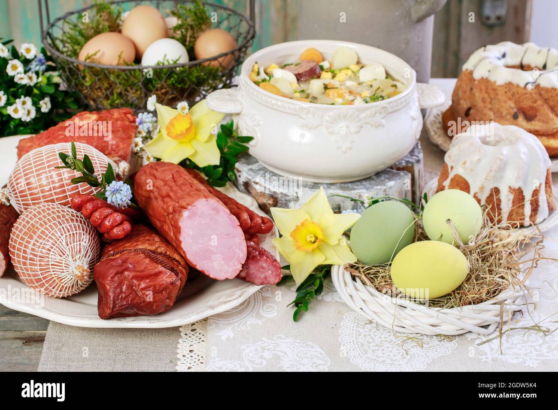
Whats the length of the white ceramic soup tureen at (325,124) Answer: 20.7 cm
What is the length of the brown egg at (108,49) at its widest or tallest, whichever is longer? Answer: 5.8 cm
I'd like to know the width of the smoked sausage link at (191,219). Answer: 5.1 cm
